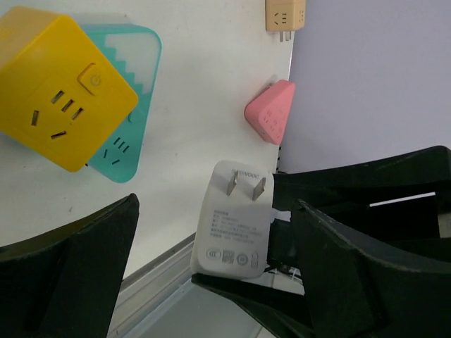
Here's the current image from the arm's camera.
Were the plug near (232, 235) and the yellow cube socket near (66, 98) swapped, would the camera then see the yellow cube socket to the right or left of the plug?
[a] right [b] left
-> a
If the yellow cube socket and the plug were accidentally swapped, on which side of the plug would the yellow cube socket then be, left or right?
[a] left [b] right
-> b
